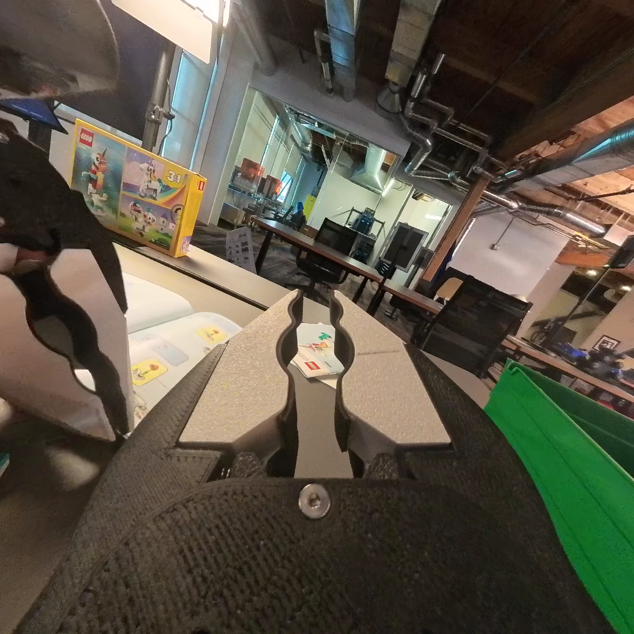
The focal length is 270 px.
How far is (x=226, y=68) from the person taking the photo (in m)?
4.29

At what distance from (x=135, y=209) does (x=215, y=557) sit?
0.53 meters

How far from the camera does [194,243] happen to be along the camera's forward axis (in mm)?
3626

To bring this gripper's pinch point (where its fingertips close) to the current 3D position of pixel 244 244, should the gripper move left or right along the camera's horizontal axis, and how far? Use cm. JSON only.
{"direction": "left", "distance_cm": 64.8}

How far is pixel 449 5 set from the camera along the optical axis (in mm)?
2786

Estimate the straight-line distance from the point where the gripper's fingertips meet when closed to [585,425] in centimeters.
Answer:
37.2

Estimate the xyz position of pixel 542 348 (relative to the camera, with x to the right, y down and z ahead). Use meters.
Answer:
(2.329, 0.329, 2.748)

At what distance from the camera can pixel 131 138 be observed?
117.23 inches

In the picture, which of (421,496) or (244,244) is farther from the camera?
(244,244)

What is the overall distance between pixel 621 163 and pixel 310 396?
417.3 centimetres

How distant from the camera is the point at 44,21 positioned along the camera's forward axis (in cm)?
7.1

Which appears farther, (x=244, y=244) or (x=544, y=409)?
(x=244, y=244)

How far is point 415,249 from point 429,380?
6.694 feet

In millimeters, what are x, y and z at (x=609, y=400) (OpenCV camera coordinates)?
(4924, 1397, 4475)

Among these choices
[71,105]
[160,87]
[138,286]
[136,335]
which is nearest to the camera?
[136,335]

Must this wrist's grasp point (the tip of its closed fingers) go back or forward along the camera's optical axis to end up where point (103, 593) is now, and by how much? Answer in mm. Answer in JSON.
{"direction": "back", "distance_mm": 113}

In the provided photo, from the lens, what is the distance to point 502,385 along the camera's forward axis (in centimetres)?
31.3

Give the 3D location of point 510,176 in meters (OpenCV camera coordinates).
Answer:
(2.851, -2.063, 3.915)

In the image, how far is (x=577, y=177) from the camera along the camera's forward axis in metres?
3.21

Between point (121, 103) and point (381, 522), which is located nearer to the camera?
point (381, 522)

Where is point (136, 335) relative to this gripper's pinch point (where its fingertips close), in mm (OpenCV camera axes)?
(-151, 29, 70)

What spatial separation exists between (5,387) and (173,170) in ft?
1.36

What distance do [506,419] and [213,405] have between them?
0.32 metres

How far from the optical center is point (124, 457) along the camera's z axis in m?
0.06

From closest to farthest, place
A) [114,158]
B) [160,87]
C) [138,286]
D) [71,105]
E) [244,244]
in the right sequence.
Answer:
[138,286], [114,158], [160,87], [71,105], [244,244]

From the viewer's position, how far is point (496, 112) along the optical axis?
153.04 inches

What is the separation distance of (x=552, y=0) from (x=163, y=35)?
377.3 cm
